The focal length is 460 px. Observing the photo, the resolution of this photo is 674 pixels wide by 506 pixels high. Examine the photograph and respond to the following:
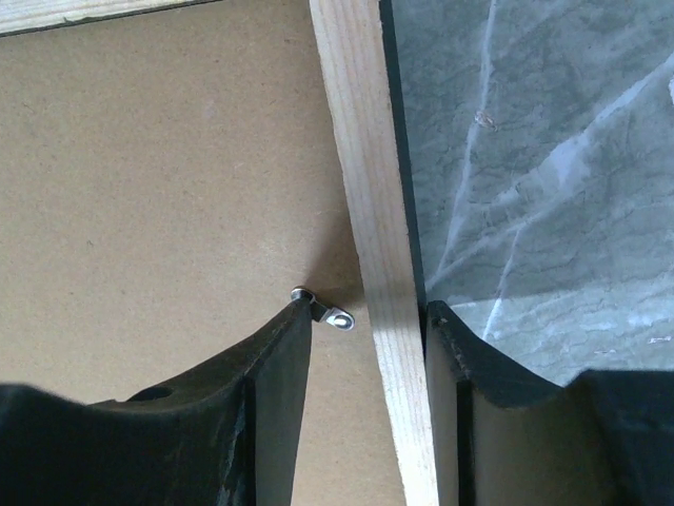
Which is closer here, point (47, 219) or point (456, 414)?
point (456, 414)

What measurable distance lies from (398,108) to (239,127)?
1.90 inches

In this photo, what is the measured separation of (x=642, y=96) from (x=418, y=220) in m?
0.069

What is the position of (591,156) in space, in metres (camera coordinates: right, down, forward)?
(0.070, -0.026, 0.118)

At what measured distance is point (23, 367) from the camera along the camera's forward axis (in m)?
0.223

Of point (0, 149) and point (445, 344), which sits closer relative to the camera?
point (445, 344)

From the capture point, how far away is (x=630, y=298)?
5.33 inches

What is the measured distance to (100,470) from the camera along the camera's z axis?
0.153 feet

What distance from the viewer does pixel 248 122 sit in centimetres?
13.6

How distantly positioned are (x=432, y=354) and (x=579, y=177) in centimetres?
6.5

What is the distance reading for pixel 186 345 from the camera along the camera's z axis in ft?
0.625

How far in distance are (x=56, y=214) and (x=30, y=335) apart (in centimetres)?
7.1

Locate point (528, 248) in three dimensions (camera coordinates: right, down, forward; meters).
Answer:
(0.059, -0.001, 0.136)

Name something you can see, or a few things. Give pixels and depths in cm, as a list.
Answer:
- metal clip (334,314): 16.3 cm

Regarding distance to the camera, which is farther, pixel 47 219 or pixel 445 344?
pixel 47 219

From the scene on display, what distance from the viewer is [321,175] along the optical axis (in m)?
0.139

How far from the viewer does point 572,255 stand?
0.436 ft

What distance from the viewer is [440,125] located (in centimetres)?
12.4
